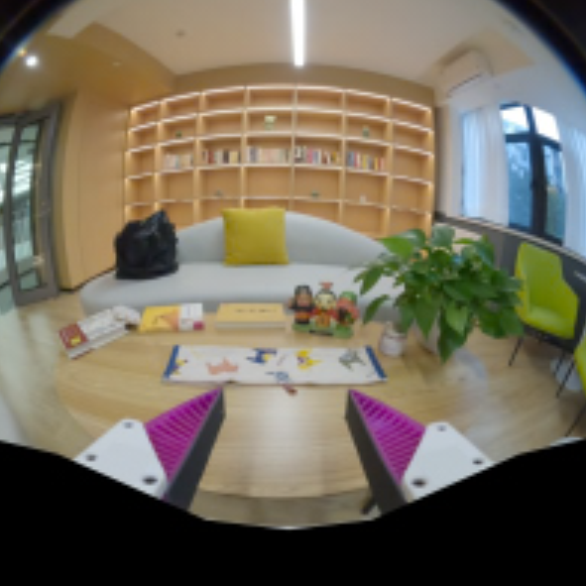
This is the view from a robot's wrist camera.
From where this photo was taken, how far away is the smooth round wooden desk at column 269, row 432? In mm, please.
Roughly 395mm.
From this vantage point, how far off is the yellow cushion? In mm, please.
Roughly 1567mm.
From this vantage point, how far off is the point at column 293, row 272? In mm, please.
Roughly 1493mm.
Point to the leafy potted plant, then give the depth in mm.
column 441, row 284, 497mm
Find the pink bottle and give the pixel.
No pink bottle in this image.
